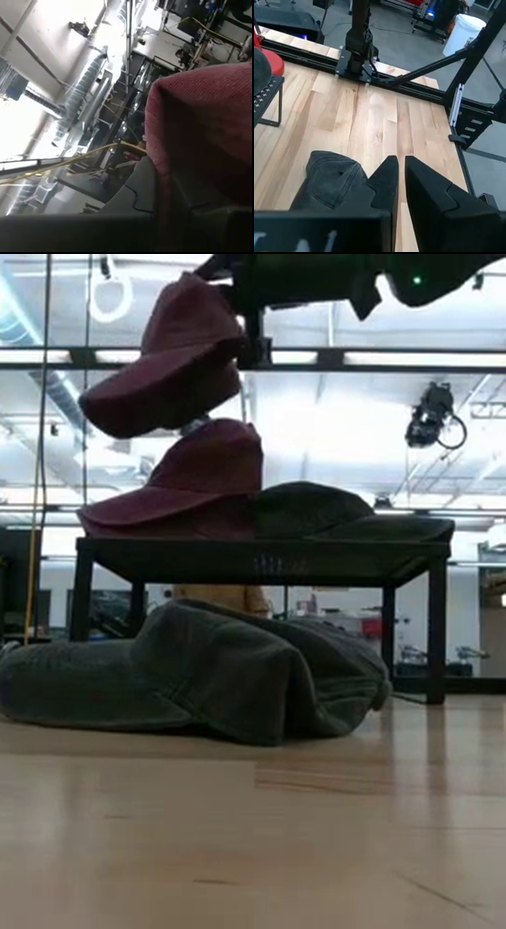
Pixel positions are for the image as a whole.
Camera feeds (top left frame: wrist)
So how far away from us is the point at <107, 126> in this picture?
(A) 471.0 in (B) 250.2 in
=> (B) 250.2 in
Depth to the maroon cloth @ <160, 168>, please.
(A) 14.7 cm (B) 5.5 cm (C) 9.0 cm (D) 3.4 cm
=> (C) 9.0 cm
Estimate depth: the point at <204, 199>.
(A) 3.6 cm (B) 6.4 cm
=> (B) 6.4 cm
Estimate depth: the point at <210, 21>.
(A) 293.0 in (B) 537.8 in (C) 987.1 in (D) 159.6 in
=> (D) 159.6 in
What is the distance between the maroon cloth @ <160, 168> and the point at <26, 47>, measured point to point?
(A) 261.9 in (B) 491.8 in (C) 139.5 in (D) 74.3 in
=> (C) 139.5 in
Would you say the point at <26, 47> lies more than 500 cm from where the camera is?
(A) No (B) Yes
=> (A) No
